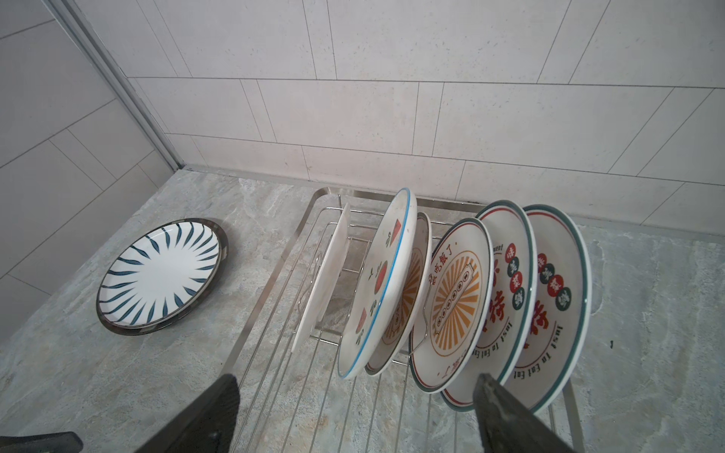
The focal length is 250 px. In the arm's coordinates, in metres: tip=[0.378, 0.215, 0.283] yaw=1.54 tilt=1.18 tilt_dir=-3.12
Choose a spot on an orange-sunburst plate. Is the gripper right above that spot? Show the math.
Orange-sunburst plate: at (455, 298)
Where the gripper would land: (375, 450)
Gap right in the picture ≈ 0.100 m
Gap up in the picture ≈ 0.117 m
Picture right, in the arm's axes = (cos(yaw), sin(yaw)) = (cos(1.54), sin(1.54)) = (0.031, 1.000)
Picture up, in the arm's axes = (-sin(yaw), cos(yaw)) = (-1.000, 0.031)
Move = gap right * picture right + gap up * picture up = 0.100 * (0.031, 1.000) + 0.117 * (-1.000, 0.031) = (-0.114, 0.104) m
New position = tip + move = (0.378, 0.215) + (-0.114, 0.104) = (0.264, 0.319) m
Distance to move = sqrt((-0.114)^2 + 0.104^2) = 0.154 m
Lined up (within 0.02 m)? 0.154 >= 0.02, so no
